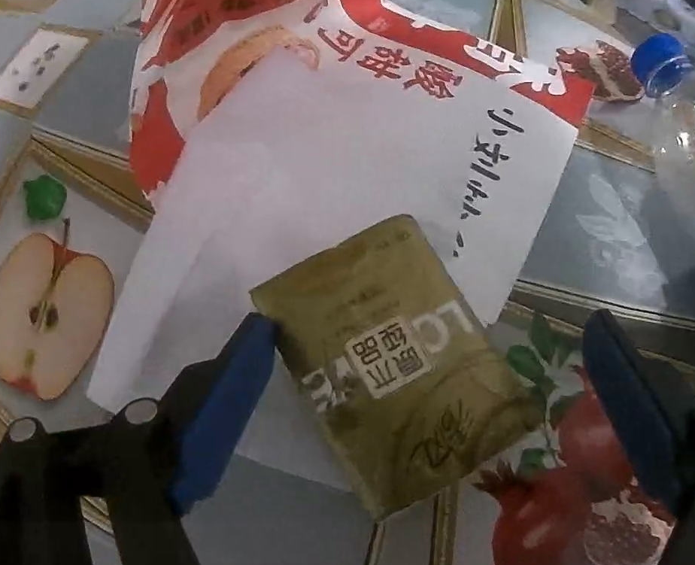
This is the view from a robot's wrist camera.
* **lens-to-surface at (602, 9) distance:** 0.922m
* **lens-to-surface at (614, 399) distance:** 0.085m
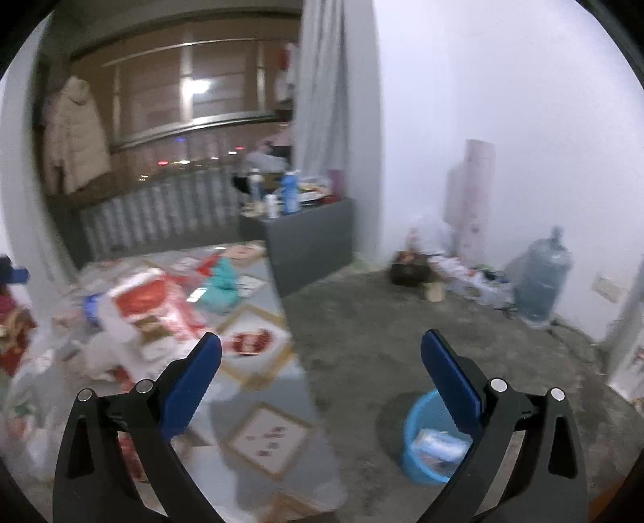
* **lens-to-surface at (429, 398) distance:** 0.466m
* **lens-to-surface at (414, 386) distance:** 0.718m
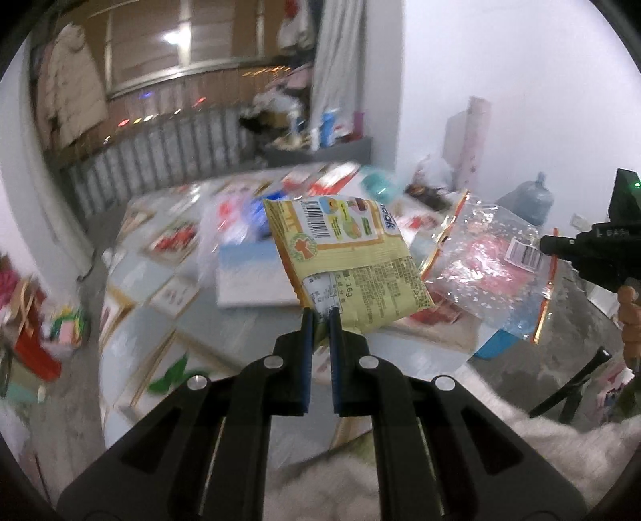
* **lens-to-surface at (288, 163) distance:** 1.170m
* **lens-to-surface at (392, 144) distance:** 1.374m
